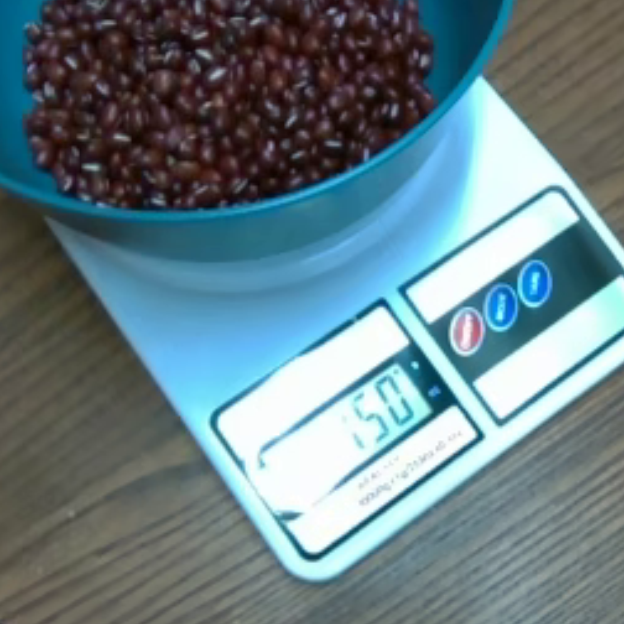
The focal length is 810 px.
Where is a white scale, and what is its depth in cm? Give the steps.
Position in the image: (360, 360)
Edge pixels: (178, 411), (549, 154)
Span in the image = sqrt((549 - 178)^2 + (411 - 154)^2) = 451 px
Real span ≈ 15.0 cm
Distance from the camera = focal length * real span / span in the image = 810 * 15.0 / 451 = 26.9 cm
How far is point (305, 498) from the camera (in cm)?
24.6
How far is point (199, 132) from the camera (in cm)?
23.2
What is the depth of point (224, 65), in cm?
23.5
